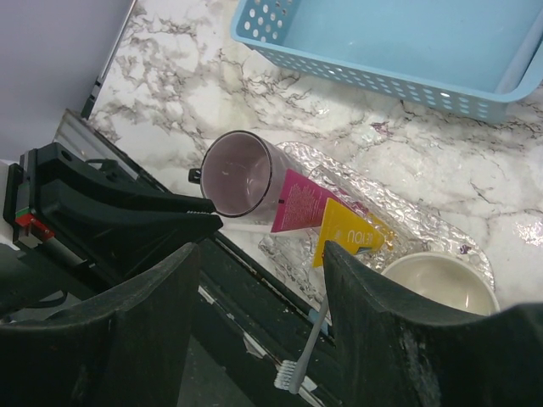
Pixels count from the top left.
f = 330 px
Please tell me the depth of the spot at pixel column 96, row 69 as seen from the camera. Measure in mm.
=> 671 mm from the camera.
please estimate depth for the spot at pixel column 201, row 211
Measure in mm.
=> Close to 266 mm.
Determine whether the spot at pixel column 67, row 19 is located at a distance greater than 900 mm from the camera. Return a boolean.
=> False
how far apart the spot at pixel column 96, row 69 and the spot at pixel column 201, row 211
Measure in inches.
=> I get 22.9 in.
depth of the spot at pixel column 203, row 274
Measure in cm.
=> Looks like 45.8 cm.
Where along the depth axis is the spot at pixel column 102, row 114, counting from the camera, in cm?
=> Looks like 61.6 cm.
